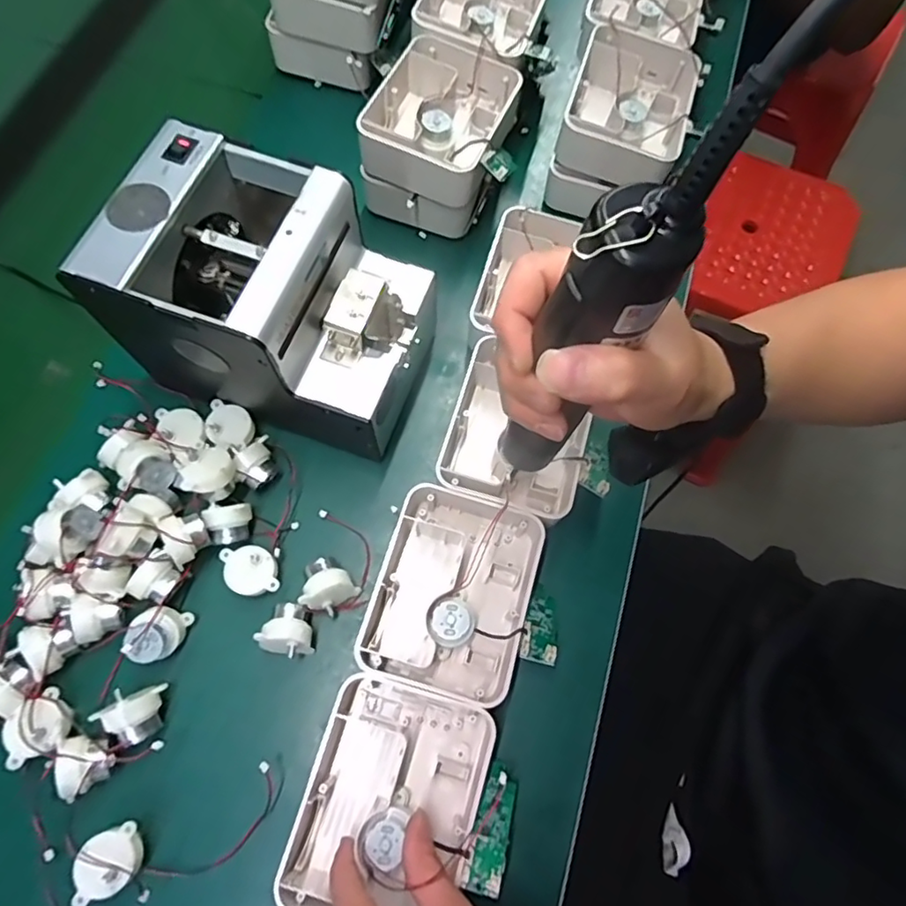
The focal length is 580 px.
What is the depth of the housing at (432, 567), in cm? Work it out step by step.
Opposite edges: (484, 498), (425, 686)
Physical span ~ 13.6 cm
Span in pixels = sqrt((484 - 425)**2 + (686 - 498)**2) = 197 px
Distance = focal length * physical span / span in pixels = 580 * 13.6 / 197 = 40.0 cm
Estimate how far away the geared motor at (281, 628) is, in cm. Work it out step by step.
Opposite edges: (253, 635), (313, 634)
Physical span ~ 4.0 cm
Span in pixels = sqrt((313 - 253)**2 + (635 - 634)**2) = 60 px
Distance = focal length * physical span / span in pixels = 580 * 4.0 / 60 = 38.7 cm
